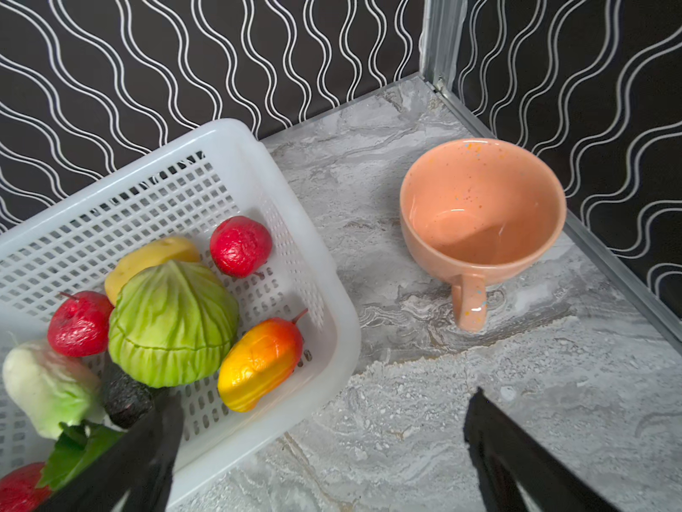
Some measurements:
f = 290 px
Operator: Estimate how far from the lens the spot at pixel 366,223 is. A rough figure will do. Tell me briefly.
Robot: Around 33 cm.
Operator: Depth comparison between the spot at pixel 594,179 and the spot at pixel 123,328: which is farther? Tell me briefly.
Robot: The spot at pixel 594,179 is deeper.
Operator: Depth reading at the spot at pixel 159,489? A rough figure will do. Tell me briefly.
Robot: That's 8 cm.
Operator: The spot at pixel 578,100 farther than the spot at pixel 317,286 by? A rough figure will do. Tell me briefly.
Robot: Around 10 cm, I think.
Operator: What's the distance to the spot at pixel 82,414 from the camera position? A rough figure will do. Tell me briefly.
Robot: Maybe 23 cm.
